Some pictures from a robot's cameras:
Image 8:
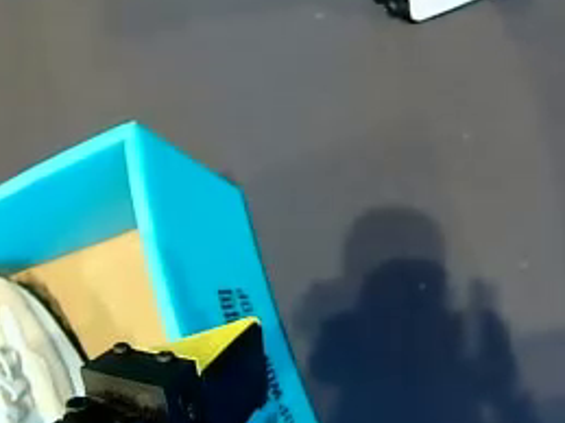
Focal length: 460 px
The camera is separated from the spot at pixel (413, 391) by 29 cm.
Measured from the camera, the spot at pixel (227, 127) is 36 cm away.
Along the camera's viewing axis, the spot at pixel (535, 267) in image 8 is 28 cm out.
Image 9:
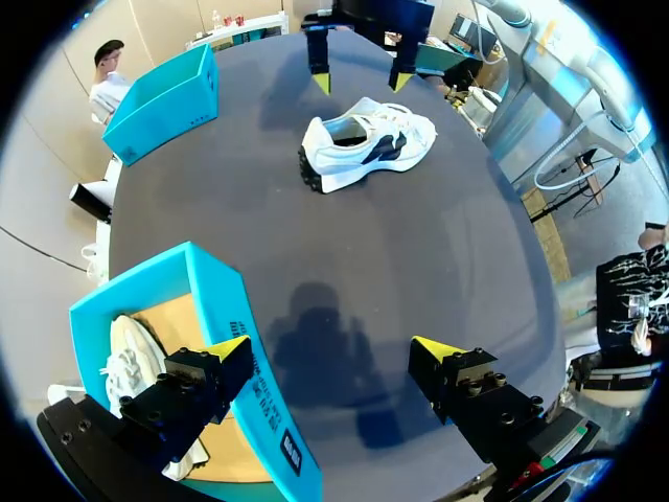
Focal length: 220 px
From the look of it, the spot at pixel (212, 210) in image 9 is 34 cm from the camera.
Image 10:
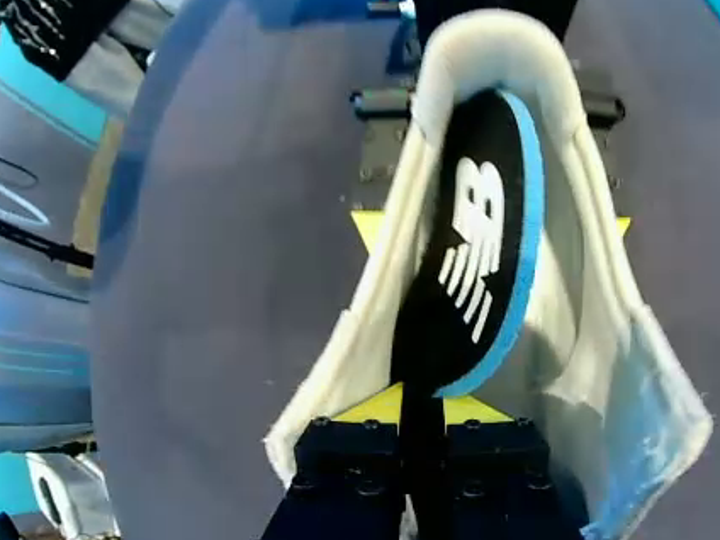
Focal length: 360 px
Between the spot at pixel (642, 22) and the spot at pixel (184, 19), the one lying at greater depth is the spot at pixel (184, 19).
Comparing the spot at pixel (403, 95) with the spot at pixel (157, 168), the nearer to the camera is the spot at pixel (403, 95).
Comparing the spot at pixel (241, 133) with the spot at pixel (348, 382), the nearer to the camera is the spot at pixel (348, 382).
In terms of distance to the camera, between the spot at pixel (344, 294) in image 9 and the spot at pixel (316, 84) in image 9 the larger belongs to the spot at pixel (316, 84) in image 9.
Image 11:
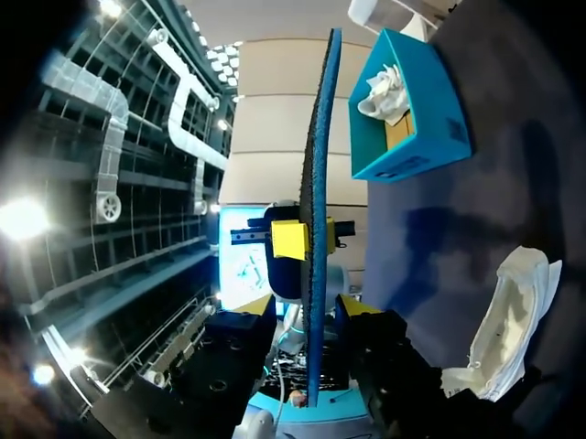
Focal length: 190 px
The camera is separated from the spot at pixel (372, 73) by 39 cm.
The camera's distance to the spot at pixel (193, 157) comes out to 455 cm.
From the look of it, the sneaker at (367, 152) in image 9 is 31 cm from the camera.
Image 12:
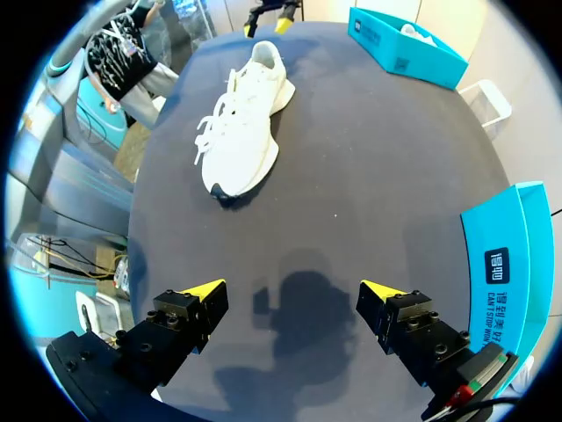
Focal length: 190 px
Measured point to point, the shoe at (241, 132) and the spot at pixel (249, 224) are 13 cm apart.
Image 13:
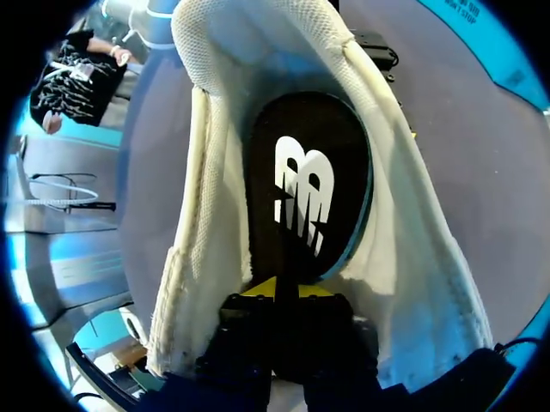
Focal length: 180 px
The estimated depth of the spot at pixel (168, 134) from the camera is 18 cm.
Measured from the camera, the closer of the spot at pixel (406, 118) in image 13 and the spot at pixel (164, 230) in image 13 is the spot at pixel (406, 118) in image 13.
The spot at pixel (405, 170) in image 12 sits 26 cm from the camera.
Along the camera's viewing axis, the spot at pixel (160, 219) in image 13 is 18 cm out.
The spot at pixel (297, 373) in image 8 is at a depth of 31 cm.
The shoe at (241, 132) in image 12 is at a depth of 22 cm.
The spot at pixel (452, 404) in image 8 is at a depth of 28 cm.
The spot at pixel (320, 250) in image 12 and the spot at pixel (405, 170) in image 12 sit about 19 cm from each other.
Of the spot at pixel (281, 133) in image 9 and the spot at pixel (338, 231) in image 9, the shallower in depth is the spot at pixel (338, 231) in image 9.
